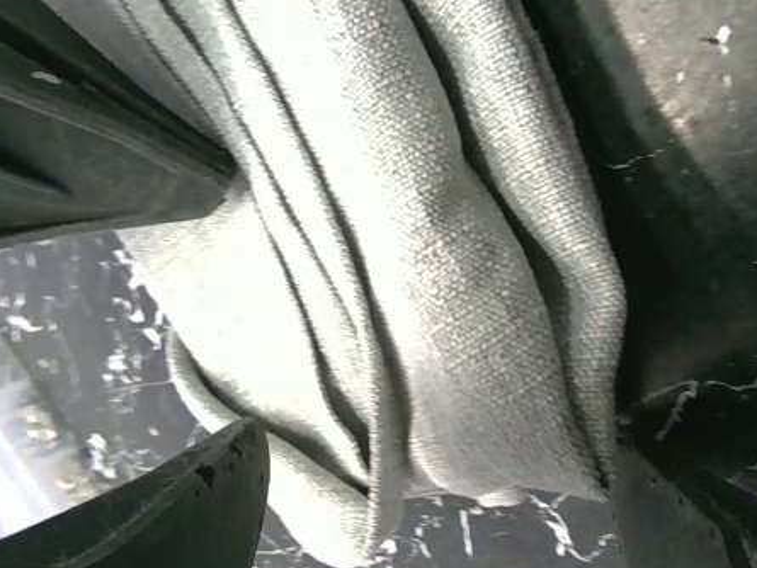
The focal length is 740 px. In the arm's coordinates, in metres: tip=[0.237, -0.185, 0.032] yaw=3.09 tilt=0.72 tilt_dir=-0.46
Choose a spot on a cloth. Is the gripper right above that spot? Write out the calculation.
Cloth: at (390, 293)
Spot straight below the gripper: (448, 425)
Offset right in the picture ≈ -0.018 m
Offset up in the picture ≈ 0.023 m
Picture right, in the arm's axes = (cos(yaw), sin(yaw)) = (cos(3.09), sin(3.09)) = (-0.999, 0.052)
Picture up, in the arm's axes = (-sin(yaw), cos(yaw)) = (-0.052, -0.999)
Move = offset right × picture right + offset up × picture up = -0.018 × (-0.999, 0.052) + 0.023 × (-0.052, -0.999) = (0.017, -0.024) m
Target = tip + move = (0.237, -0.185) + (0.017, -0.024) = (0.254, -0.209) m
Distance to move = √(0.017² + (-0.024)²) = 0.029 m
Lined up (within 0.02 m)? 0.029 ≥ 0.02, so no
